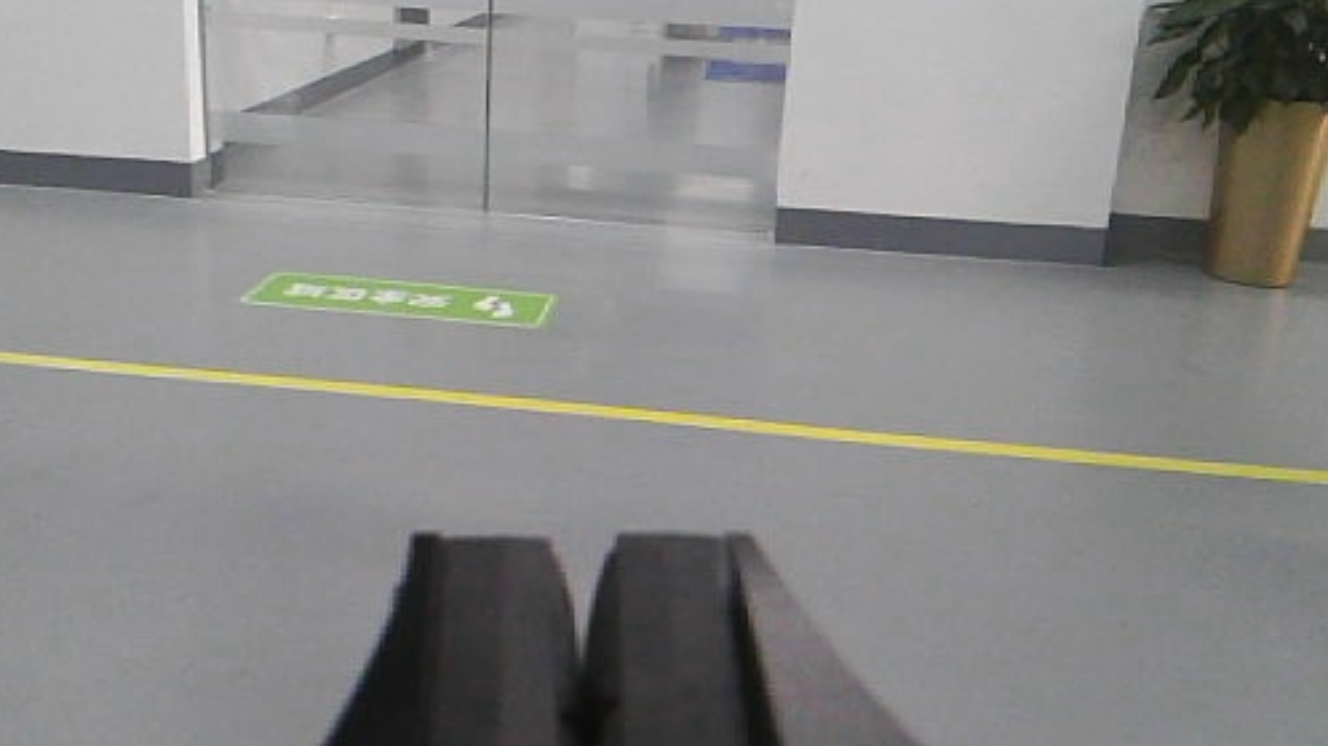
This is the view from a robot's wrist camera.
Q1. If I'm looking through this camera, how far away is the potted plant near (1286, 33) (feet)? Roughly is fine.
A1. 11 feet

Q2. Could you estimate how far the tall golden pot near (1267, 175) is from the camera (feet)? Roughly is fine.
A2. 12 feet

